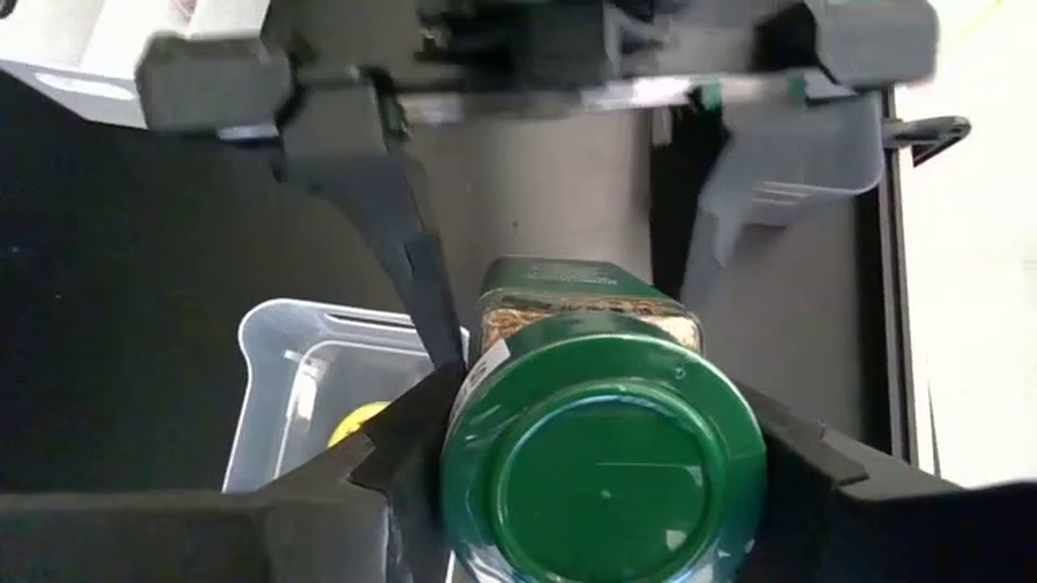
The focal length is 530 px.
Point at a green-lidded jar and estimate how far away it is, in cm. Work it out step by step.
Pixel: (606, 455)
Edge pixels: (453, 418), (756, 423)
Size in the image = √((756 − 453)² + (423 − 418)²) = 303 px
Actual size ≈ 4.1 cm
Distance = focal length × actual size ÷ size in the image = 530 × 4.1 ÷ 303 = 7.2 cm
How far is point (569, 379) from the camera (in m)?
0.070
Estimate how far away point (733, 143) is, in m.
0.130
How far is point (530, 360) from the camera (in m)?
0.070
